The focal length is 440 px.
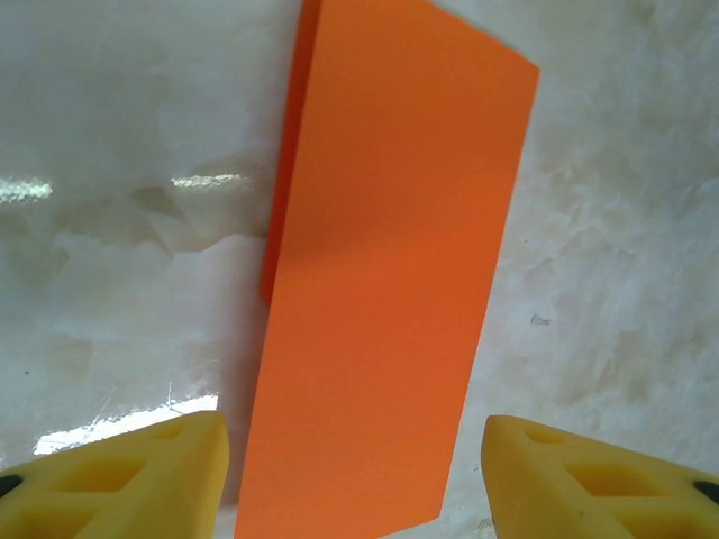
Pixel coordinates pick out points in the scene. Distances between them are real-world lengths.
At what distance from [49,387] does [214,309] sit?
0.05 metres

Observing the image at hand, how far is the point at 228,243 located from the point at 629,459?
0.374ft

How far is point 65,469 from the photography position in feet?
0.22

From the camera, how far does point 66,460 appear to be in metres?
0.07

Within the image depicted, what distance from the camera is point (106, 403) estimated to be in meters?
0.13

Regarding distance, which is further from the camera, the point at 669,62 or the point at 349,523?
the point at 669,62

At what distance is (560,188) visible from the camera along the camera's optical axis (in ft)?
0.67

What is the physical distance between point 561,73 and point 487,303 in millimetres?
105

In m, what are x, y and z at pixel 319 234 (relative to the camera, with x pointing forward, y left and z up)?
(0.131, 0.010, 0.012)

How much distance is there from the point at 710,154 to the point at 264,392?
28.9 centimetres

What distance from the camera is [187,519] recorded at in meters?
0.07

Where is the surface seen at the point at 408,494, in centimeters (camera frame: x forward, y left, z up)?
(17.7, -2.3, -8.9)

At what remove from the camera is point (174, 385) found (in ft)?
0.46

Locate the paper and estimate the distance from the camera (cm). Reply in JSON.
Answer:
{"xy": [382, 282], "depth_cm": 14.7}

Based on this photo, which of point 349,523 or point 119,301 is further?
point 349,523

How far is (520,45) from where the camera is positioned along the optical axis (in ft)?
0.57

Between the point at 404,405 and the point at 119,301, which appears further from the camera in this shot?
the point at 404,405

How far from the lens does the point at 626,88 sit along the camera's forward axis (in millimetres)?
210
